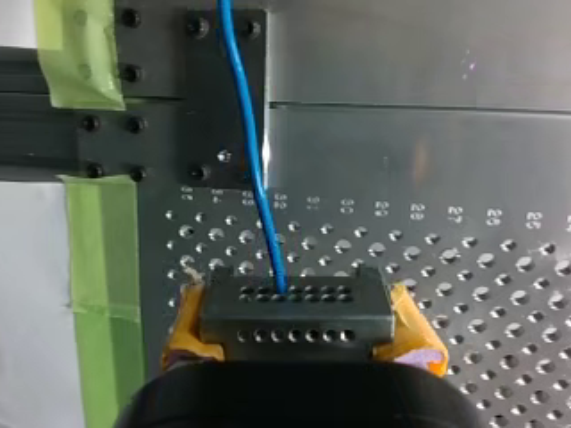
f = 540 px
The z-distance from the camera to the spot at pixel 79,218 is 35.5 centimeters.
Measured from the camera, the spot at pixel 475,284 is 30.5 centimeters away.
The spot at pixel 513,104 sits 27.8 centimeters from the camera.
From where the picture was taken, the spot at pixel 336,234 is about 31.7 centimeters away.
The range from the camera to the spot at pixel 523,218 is 29.1 centimeters.
